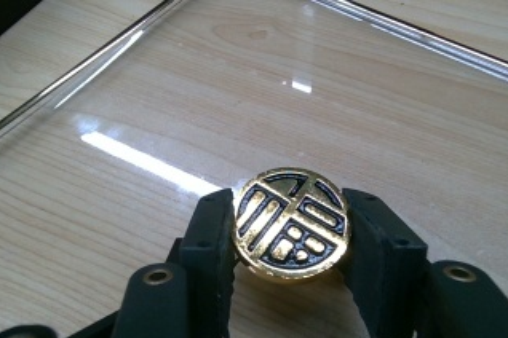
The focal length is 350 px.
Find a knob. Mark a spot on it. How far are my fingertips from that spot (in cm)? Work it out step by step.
Where the fingertips would meet: pixel (284, 211), depth ~ 11.2 cm
Knob: pixel (291, 222), depth ~ 8.6 cm
Forward = object depth - fingertip depth = 8.6 - 11.2 = -2.6 cm
Right of the fingertips ~ 0.0 cm
Down from the fingertips ~ 0.1 cm
Total distance = sqrt(forward**2 + right**2 + down**2) = sqrt((-2.6)**2 + 0.0**2 + 0.1**2) = 2.6 cm
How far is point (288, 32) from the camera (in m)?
0.17
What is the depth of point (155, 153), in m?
0.14
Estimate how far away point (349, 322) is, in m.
0.11
